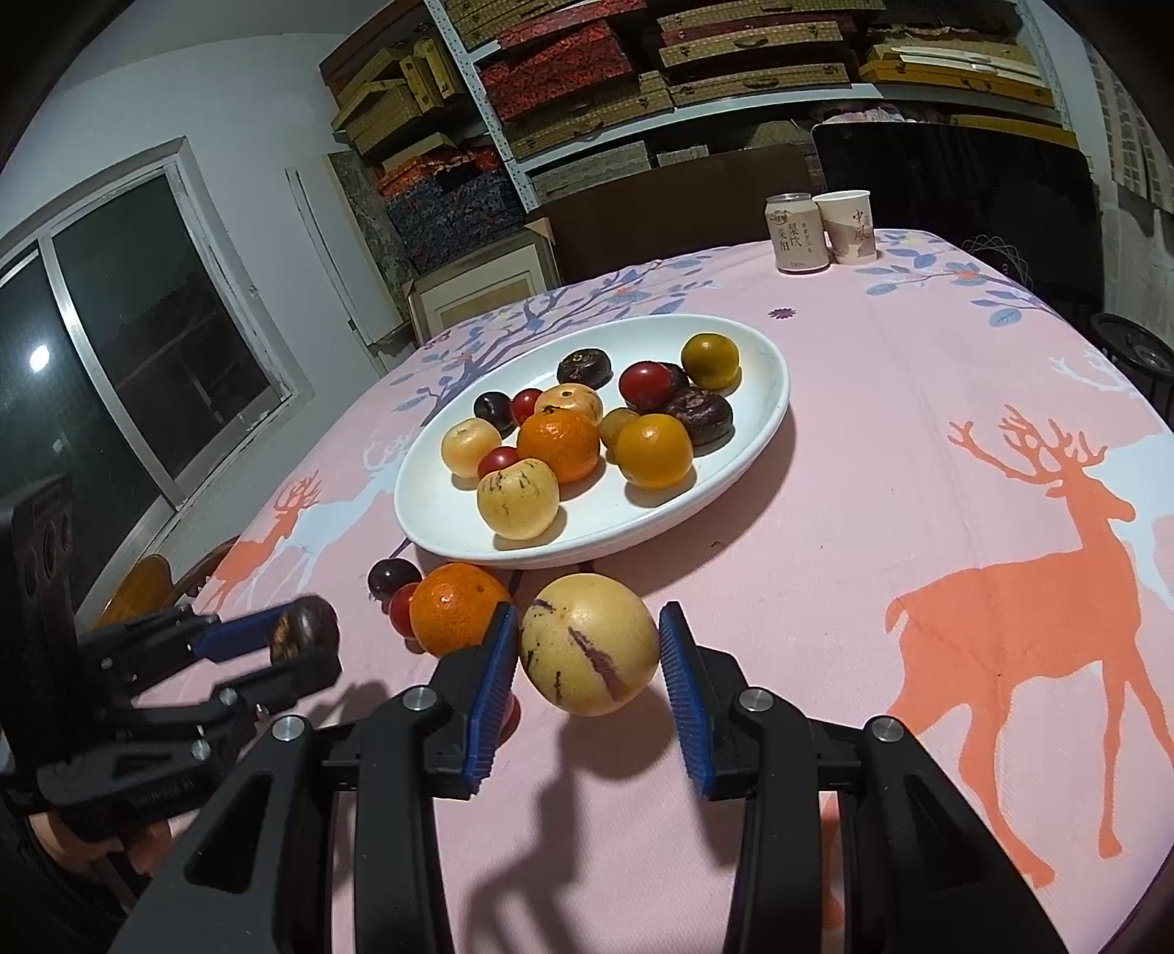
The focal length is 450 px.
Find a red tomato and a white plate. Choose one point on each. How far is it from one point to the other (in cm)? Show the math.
Red tomato: pixel (646, 385), depth ≈ 24.6 cm
White plate: pixel (577, 541), depth ≈ 17.6 cm
Gap across the image ≈ 8.8 cm
Depth gap = 24.6 − 17.6 = 7.0 cm
Total distance = √(gap across the image² + depth gap²) = √(8.8² + 7.0²) = 11.2 cm
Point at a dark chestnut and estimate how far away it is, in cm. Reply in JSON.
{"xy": [706, 415], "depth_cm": 22.9}
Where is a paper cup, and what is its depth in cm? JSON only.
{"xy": [845, 213], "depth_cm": 36.3}
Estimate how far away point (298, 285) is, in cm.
118.9
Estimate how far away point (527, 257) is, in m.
1.307
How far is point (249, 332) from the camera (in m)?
1.118
